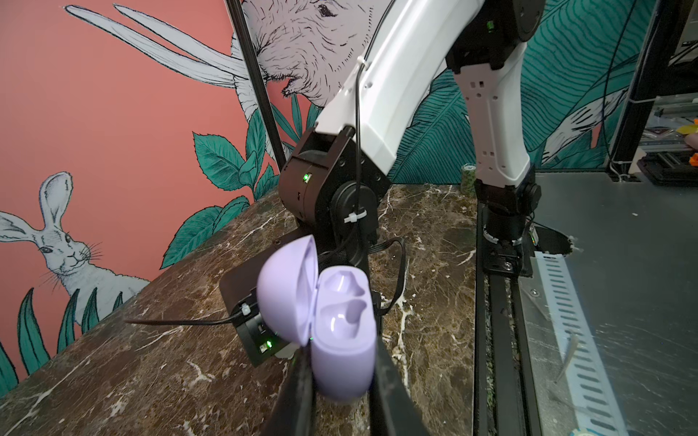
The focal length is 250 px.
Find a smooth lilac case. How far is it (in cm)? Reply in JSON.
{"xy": [343, 350], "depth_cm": 6.7}
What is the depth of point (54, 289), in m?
0.495
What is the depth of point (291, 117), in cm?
94.8
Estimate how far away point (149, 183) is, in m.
0.642
